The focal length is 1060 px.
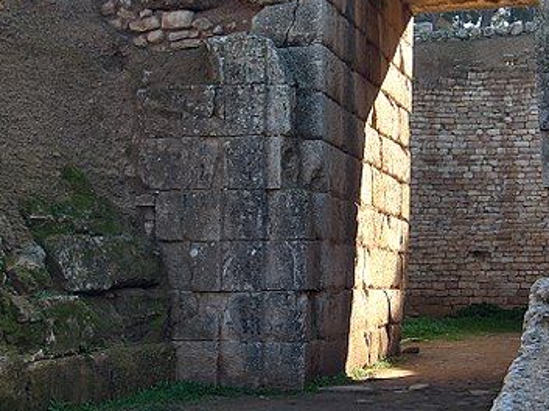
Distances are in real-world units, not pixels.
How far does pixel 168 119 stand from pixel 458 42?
1035 centimetres

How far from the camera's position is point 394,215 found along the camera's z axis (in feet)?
40.2

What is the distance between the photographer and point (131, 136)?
934 cm

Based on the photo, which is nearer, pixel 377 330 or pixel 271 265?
pixel 271 265

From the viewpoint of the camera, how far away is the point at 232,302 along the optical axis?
29.3ft

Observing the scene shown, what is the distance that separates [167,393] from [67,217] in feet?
5.25

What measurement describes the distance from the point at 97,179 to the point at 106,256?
852mm

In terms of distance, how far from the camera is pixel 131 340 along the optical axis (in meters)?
8.47

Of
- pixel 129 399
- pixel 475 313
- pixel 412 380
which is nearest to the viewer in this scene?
pixel 129 399

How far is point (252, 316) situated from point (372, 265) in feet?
8.16

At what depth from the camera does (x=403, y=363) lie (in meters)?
11.5

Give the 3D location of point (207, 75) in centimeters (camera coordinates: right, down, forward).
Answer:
(-59, -114, 932)

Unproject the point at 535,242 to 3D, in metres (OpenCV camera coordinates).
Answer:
(4.33, 0.60, 17.45)

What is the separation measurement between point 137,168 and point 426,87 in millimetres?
9844

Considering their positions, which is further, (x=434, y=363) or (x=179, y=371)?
(x=434, y=363)

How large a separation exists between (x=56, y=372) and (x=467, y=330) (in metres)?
9.49

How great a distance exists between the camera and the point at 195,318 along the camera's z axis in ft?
29.4

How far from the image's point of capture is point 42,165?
8.55m

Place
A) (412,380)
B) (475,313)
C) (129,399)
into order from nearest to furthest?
(129,399) → (412,380) → (475,313)

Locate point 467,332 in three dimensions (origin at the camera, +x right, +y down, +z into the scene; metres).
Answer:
(2.83, 1.86, 15.49)

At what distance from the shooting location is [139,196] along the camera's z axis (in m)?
9.11

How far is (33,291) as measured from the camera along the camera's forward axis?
295 inches

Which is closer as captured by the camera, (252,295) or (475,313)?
(252,295)
